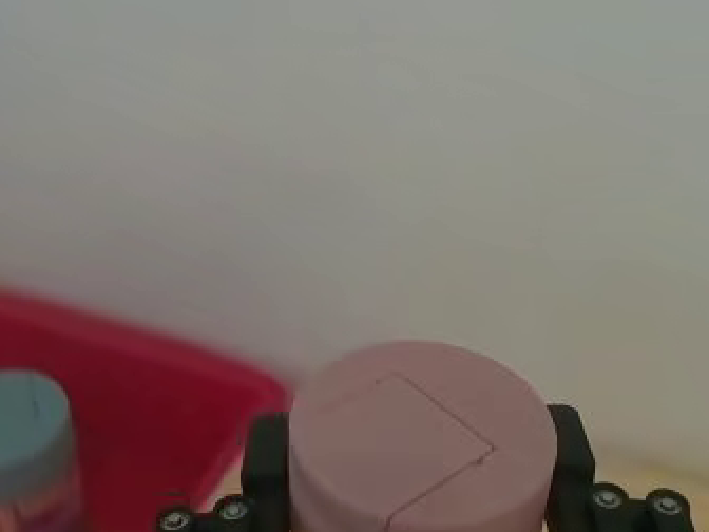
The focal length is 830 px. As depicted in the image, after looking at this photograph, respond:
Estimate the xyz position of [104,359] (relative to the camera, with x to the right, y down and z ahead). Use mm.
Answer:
(-107, 40, 361)

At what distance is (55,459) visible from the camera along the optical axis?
29.5 centimetres

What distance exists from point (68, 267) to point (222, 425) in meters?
0.101

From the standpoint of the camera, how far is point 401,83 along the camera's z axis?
0.265 metres

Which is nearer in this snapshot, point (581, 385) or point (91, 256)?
point (581, 385)

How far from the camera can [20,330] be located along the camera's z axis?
370 millimetres

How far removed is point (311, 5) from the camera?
0.868 feet

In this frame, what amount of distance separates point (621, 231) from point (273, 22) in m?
0.133

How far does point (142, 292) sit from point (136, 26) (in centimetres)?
12.0

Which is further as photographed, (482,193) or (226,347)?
(226,347)

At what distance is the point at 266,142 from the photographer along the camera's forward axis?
30.0 cm

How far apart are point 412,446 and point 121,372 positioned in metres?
0.249

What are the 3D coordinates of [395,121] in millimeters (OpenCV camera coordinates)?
(14, -48, 273)

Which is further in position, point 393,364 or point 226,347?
point 226,347

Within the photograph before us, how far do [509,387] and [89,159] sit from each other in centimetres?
24.5

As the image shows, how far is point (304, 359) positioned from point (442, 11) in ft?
0.532

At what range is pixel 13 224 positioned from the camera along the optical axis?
37.4 cm

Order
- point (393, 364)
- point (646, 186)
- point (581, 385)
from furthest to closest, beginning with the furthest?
point (581, 385), point (646, 186), point (393, 364)

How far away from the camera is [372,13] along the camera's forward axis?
0.257 meters

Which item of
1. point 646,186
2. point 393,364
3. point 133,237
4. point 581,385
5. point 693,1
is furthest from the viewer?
point 133,237

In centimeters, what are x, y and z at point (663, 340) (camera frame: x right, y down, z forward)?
(10.7, 2.6, 28.3)

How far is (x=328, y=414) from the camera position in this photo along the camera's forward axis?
0.462ft

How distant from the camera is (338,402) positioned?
14.3cm
